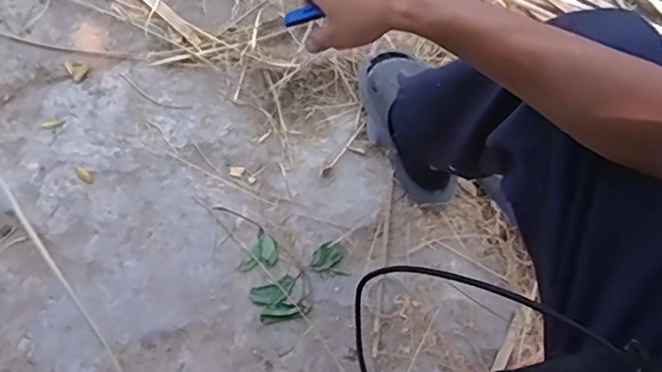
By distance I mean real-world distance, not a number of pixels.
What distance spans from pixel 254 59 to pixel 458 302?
56.8cm

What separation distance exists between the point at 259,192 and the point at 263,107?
170 mm

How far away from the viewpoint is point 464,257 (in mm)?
1007

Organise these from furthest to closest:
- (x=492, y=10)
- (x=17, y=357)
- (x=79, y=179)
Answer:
(x=79, y=179) → (x=17, y=357) → (x=492, y=10)

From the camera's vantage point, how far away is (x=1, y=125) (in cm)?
108.6

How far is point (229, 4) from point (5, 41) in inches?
16.85

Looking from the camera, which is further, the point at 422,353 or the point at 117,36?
the point at 117,36

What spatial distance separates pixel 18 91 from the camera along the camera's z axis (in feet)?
3.638

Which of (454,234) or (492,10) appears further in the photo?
(454,234)

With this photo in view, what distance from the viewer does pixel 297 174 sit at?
1.046m

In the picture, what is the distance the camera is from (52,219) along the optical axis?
1.008 metres

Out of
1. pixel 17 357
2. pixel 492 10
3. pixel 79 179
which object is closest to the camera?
pixel 492 10

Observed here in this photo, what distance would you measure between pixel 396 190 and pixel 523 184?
427mm

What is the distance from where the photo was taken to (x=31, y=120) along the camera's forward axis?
1090 mm

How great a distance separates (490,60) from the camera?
46.8cm

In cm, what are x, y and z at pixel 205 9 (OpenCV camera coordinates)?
(-23.8, -33.6, 114.2)

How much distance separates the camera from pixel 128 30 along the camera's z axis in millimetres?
1125

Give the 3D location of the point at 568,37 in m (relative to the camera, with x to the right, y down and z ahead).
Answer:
(0.184, -0.115, 0.463)

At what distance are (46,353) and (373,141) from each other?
636mm

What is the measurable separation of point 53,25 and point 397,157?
692 mm

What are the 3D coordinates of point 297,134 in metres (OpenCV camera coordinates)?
(-0.061, -0.093, 1.087)

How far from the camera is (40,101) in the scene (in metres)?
1.101

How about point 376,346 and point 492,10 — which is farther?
point 376,346
